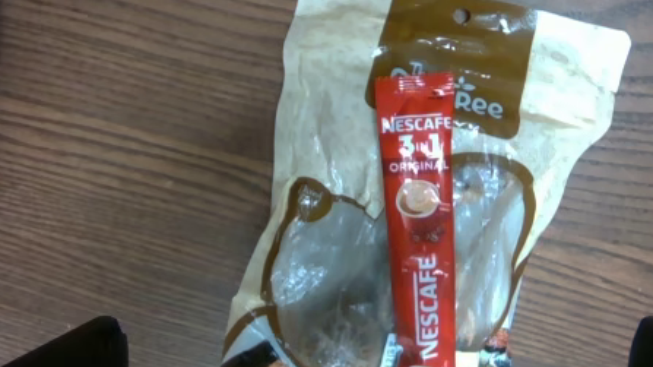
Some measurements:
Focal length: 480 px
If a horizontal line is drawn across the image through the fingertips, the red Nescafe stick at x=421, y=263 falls above it.
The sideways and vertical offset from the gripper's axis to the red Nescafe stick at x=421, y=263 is 0.023m right and 0.053m down.
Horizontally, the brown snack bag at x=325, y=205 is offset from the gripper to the left.
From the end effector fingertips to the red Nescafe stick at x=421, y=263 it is 0.114m.
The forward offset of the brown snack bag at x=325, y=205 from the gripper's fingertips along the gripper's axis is 0.125m.
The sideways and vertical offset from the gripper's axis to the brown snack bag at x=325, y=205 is 0.021m left and 0.039m down.
